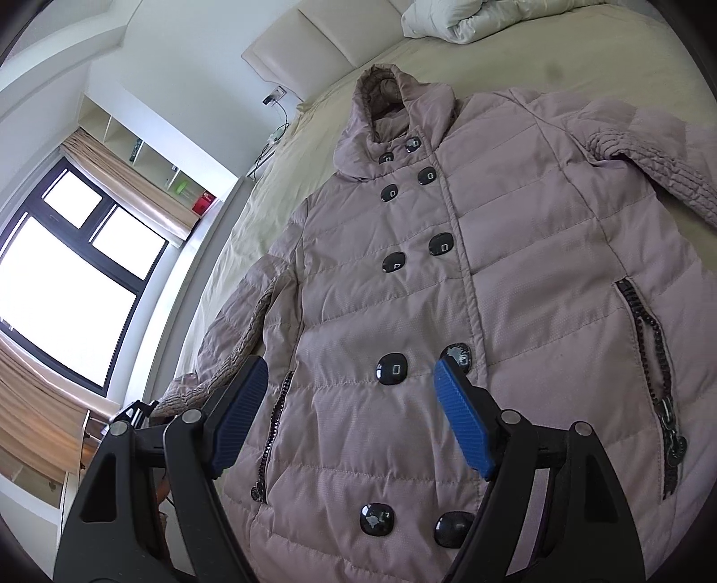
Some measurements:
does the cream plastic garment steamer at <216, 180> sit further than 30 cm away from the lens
no cream plastic garment steamer visible
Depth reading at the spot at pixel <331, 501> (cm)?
17.3
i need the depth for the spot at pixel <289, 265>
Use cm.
39.5
